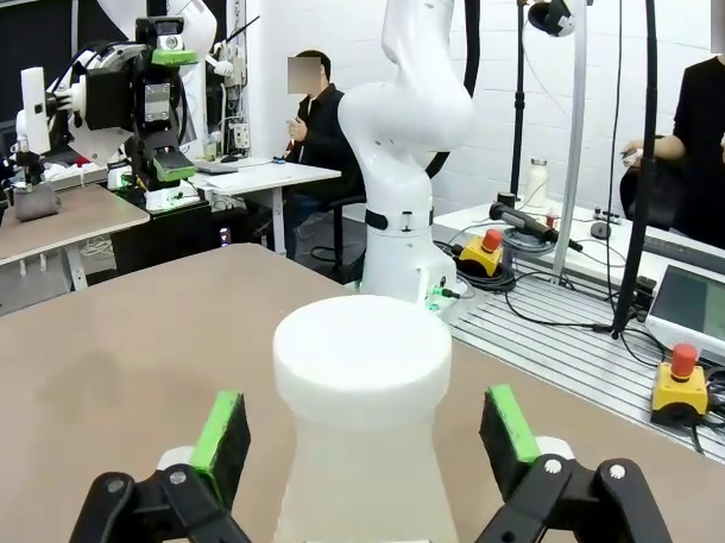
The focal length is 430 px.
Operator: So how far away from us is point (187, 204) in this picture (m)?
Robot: 1.5 m
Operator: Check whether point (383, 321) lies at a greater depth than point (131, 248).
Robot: no
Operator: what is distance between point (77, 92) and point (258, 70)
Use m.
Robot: 4.5 m
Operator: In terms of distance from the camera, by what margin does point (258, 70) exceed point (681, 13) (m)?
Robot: 2.6 m
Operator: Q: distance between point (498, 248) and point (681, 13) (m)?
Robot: 2.1 m
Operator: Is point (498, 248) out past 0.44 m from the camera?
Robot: yes
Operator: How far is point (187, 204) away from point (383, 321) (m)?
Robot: 1.6 m
